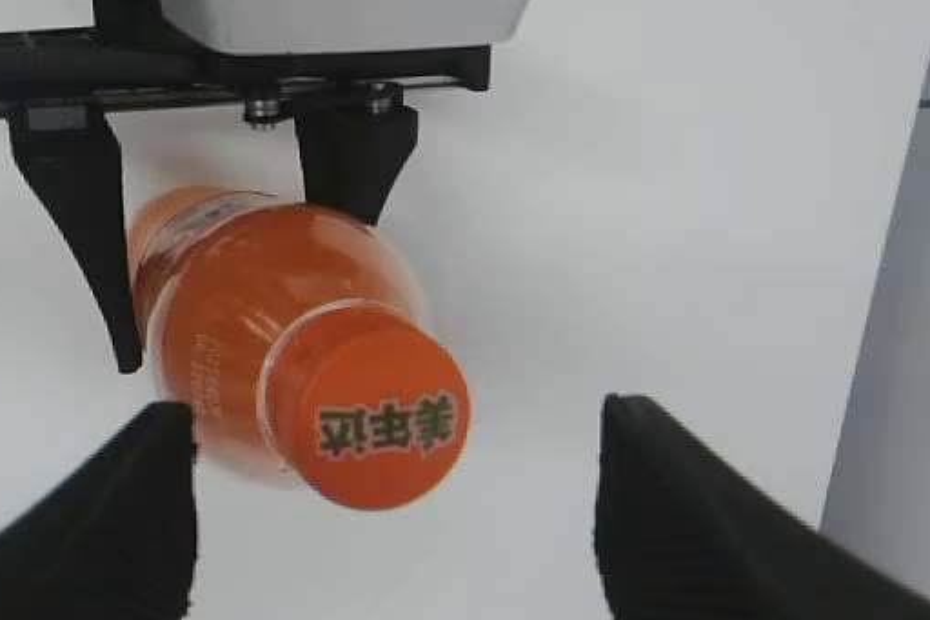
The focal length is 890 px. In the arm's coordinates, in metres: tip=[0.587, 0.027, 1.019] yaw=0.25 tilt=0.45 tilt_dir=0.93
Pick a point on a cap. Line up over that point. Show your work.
Cap: at (369, 411)
Going straight down, the gripper lands at: (370, 439)
Gap right in the image ≈ 0.000 m
Gap up in the image ≈ 0.004 m
Image right, in the arm's axes = (cos(yaw), sin(yaw)) = (cos(0.25), sin(0.25)) = (0.969, 0.247)
Image up, in the arm's axes = (-sin(yaw), cos(yaw)) = (-0.247, 0.969)
Move = gap right · image right + gap up · image up = 0.000 · (0.969, 0.247) + 0.004 · (-0.247, 0.969) = (-0.001, 0.004) m
Goal = tip + move = (0.587, 0.027) + (-0.001, 0.004) = (0.586, 0.031) m
Distance to move = √((-0.001)² + 0.004²) = 0.004 m
Lined up before the move (within 0.02 m)? 0.004 < 0.02, so yes
